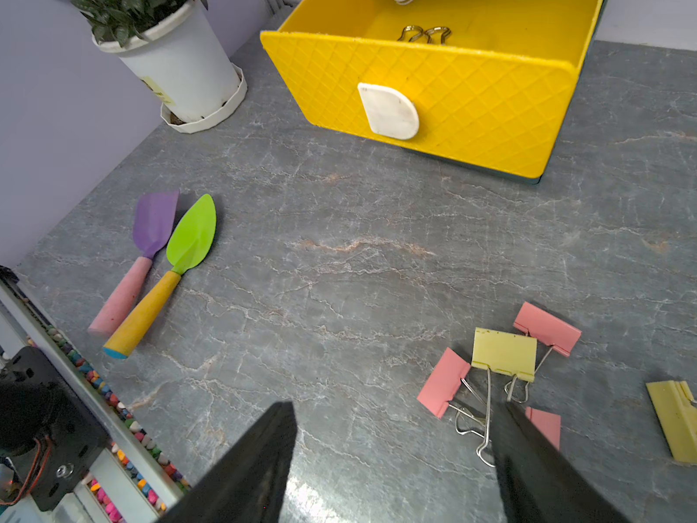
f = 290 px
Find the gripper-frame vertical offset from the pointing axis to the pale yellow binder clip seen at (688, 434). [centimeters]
11.7 centimetres down
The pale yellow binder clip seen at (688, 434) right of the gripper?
yes
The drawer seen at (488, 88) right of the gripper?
yes
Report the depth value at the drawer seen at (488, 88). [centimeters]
14.5 centimetres
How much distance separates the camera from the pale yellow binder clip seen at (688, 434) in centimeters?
21.3 centimetres
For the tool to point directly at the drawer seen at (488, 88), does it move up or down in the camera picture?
up
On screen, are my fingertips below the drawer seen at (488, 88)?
yes
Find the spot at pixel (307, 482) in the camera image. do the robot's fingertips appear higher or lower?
higher
